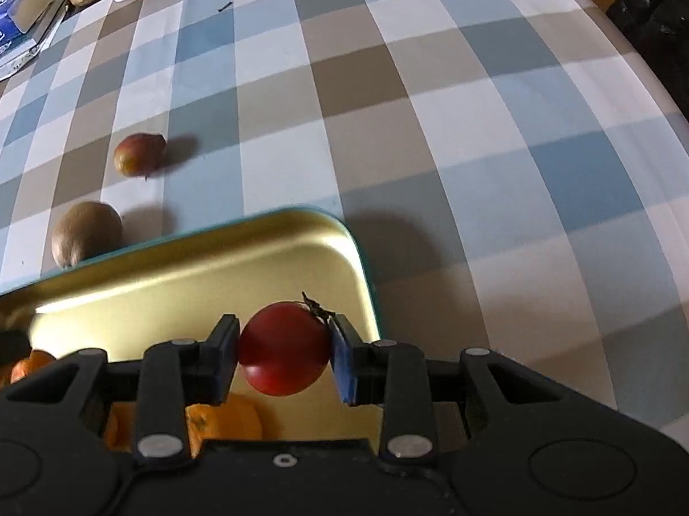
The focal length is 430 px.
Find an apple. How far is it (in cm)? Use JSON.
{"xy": [138, 154], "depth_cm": 30.8}
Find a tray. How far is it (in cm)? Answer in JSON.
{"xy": [191, 281], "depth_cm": 27.0}
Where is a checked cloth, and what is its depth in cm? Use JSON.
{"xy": [391, 76], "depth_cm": 30.4}
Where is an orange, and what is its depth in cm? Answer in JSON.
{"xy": [222, 420], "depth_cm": 19.1}
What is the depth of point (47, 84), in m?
0.478
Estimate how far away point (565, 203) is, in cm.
22.0
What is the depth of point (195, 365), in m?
0.096
